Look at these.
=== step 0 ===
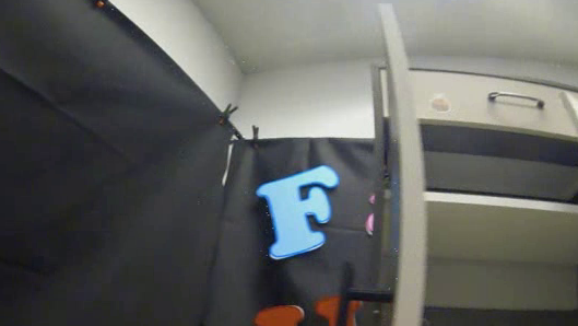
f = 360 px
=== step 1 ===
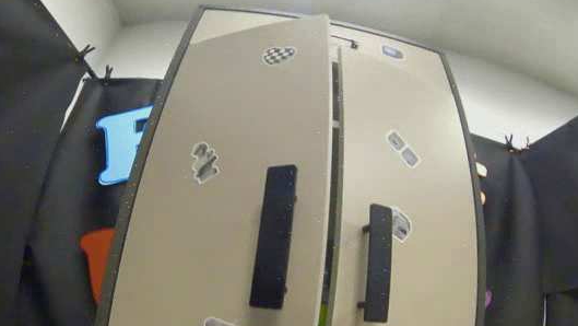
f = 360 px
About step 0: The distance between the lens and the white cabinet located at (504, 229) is 50.5 cm.
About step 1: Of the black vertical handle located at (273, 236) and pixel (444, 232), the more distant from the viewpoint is pixel (444, 232).
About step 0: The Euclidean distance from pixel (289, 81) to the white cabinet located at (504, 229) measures 186.9 cm.
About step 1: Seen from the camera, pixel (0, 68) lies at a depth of 67.5 cm.
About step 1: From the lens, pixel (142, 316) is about 31.0 cm away.
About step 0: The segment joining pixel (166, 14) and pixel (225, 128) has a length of 89.7 cm.
